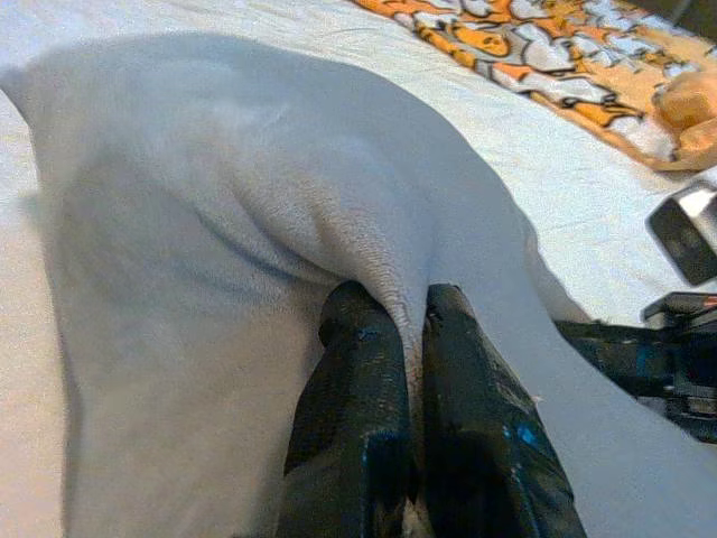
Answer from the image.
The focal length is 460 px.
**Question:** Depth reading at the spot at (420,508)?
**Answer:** 6.9 centimeters.

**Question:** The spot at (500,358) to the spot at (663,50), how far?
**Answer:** 126.6 centimeters.

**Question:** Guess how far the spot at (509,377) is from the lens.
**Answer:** 7.0 centimeters.

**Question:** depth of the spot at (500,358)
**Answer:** 7.3 centimeters.

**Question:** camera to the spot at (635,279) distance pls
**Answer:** 44.2 centimeters.

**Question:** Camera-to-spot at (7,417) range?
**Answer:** 21.4 centimeters.

